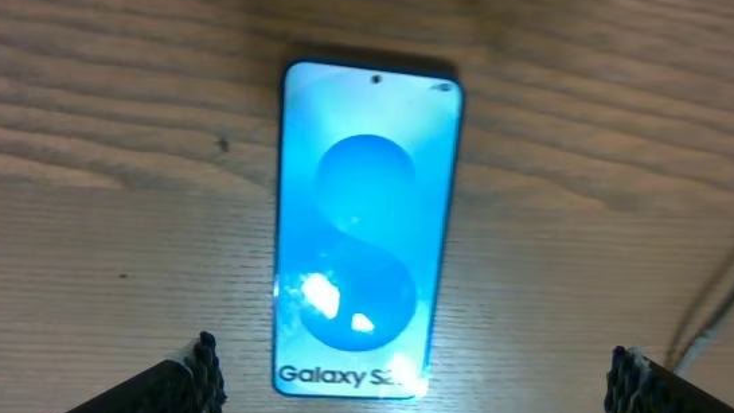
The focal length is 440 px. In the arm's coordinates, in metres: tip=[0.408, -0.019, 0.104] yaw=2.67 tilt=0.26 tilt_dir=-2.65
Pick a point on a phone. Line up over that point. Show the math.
Phone: pixel (369, 116)
Spot straight below the gripper: (382, 241)
Gap right in the image ≈ -0.005 m
Gap up in the image ≈ 0.055 m
Image right, in the arm's axes = (cos(yaw), sin(yaw)) = (cos(2.67), sin(2.67)) = (-0.891, 0.454)
Image up, in the arm's axes = (-sin(yaw), cos(yaw)) = (-0.454, -0.891)
Move = gap right × image right + gap up × image up = -0.005 × (-0.891, 0.454) + 0.055 × (-0.454, -0.891) = (-0.021, -0.051) m
Goal = tip + move = (0.408, -0.019) + (-0.021, -0.051) = (0.387, -0.070) m
Length of the move = √((-0.021)² + (-0.051)²) = 0.055 m
Lined up before moving (within 0.02 m)? 0.055 ≥ 0.02, so no
